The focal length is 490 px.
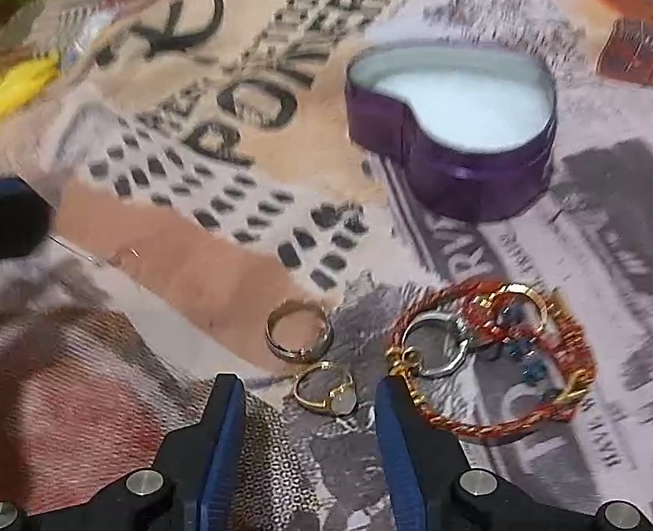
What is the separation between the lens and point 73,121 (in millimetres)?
199

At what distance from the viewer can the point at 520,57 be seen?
21.8cm

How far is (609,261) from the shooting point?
0.17 metres

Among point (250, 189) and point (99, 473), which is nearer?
point (99, 473)

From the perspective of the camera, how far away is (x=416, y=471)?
82 millimetres

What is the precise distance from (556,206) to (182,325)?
0.16 m

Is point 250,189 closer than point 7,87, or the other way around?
point 250,189

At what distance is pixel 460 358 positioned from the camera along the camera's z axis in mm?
147

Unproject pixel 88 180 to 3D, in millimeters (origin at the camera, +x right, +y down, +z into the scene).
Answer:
(-96, -35, 178)

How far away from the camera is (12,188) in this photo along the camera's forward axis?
10.6 centimetres

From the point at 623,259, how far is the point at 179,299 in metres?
0.17

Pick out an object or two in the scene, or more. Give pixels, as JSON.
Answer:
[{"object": "gold ring", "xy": [322, 387]}, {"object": "red beaded bracelet", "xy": [494, 362]}]

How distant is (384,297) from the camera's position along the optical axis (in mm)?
167

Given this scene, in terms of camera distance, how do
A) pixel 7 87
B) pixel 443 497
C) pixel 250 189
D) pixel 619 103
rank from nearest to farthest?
pixel 443 497, pixel 250 189, pixel 619 103, pixel 7 87

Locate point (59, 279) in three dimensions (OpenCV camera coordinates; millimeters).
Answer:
(-87, 4, 142)

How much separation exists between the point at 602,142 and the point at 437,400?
16.5 cm

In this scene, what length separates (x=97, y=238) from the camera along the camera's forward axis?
0.522 feet

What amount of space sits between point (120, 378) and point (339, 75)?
0.627ft
